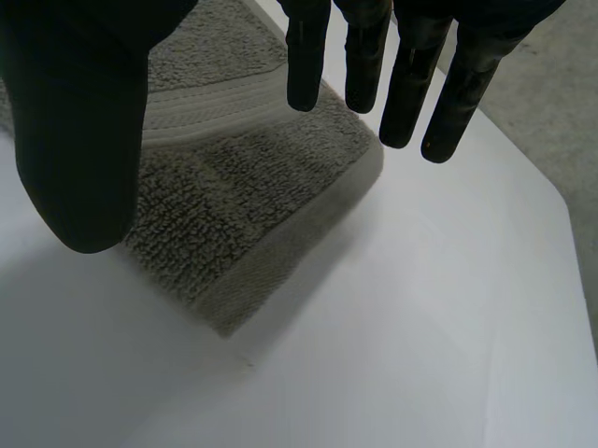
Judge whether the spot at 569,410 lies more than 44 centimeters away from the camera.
Nope.

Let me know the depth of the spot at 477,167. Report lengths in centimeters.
42.9 centimeters, roughly.

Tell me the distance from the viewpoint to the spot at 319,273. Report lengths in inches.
Somewhere near 7.1 inches.

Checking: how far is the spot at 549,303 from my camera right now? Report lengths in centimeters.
The depth is 32.8 centimeters.

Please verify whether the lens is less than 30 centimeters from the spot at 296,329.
Yep.

